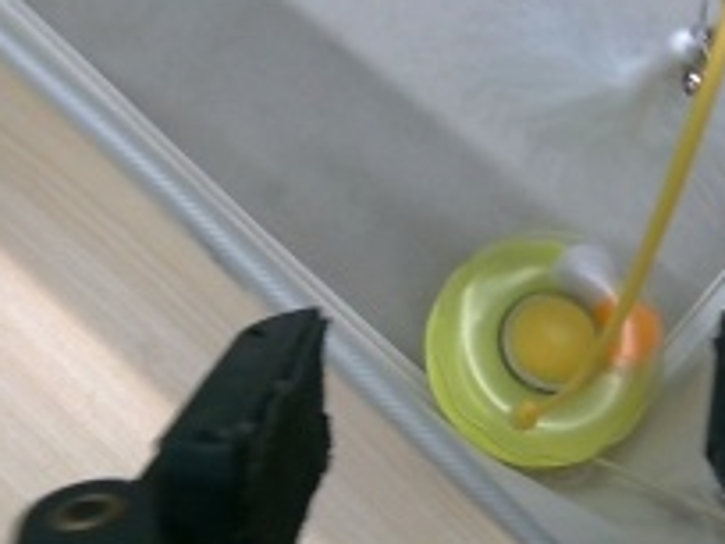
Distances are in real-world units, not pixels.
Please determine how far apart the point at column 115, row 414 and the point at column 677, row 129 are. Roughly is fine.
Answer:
About 279 mm.
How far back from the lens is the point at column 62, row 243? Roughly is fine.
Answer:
About 374 mm.
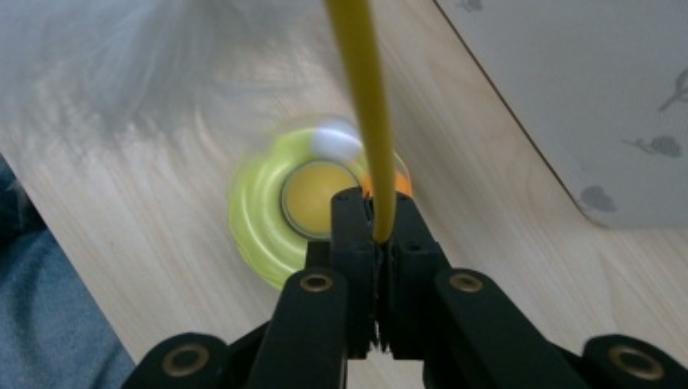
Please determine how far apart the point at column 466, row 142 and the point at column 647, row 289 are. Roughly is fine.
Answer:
About 141 mm.
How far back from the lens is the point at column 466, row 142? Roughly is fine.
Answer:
About 243 mm.
